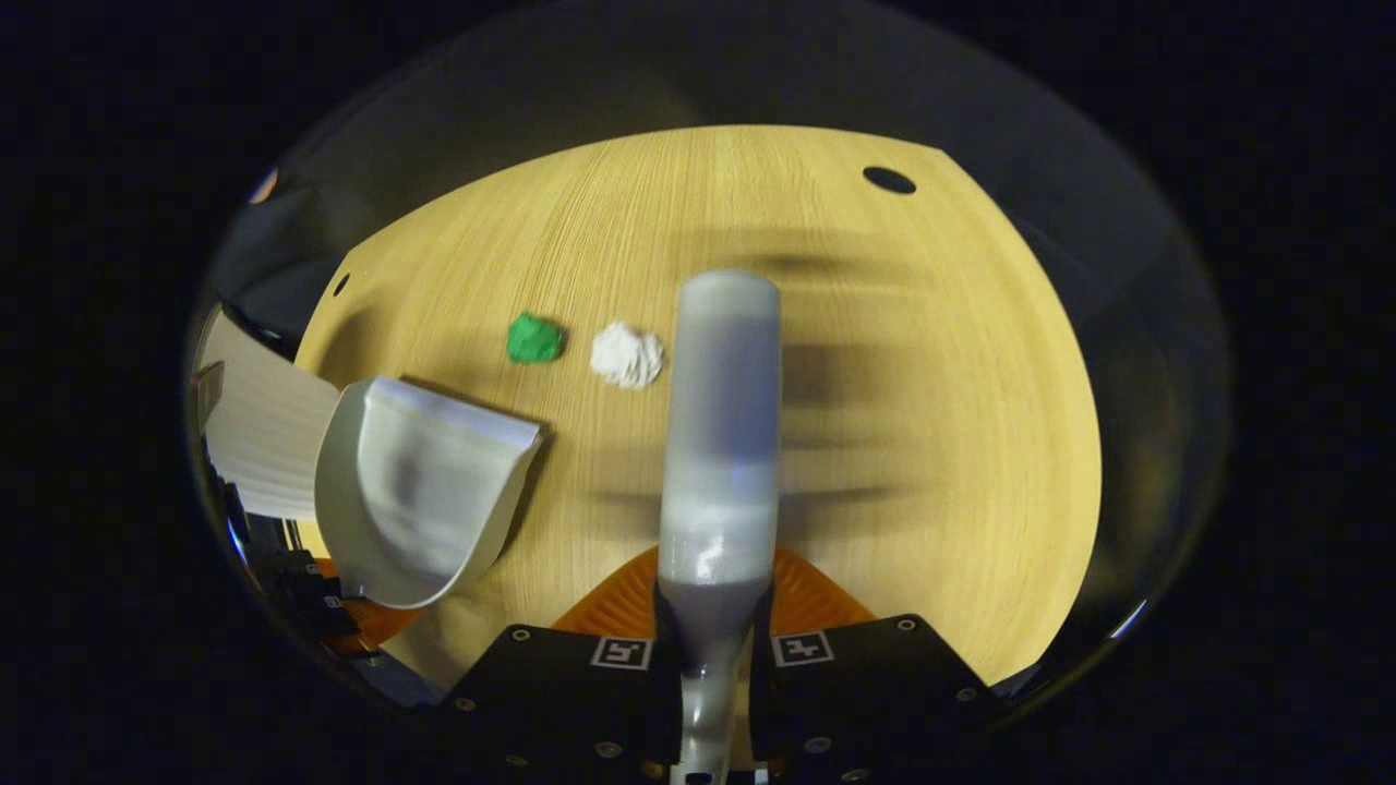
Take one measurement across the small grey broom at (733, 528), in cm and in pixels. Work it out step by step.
Real size ~ 3.3 cm
Edge pixels: (661, 524), (775, 531)
Size in the image = sqrt((775 - 661)**2 + (531 - 524)**2) = 114 px
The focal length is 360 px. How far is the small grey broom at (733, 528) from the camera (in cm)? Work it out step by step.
Distance from the camera = focal length * real size / size in the image = 360 * 3.3 / 114 = 10.4 cm
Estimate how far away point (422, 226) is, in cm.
26.7
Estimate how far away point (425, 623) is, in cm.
17.4
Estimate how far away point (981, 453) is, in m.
0.152
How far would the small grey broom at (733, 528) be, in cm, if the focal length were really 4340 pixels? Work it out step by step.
Distance from the camera = focal length * real size / size in the image = 4340 * 3.3 / 114 = 125.6 cm
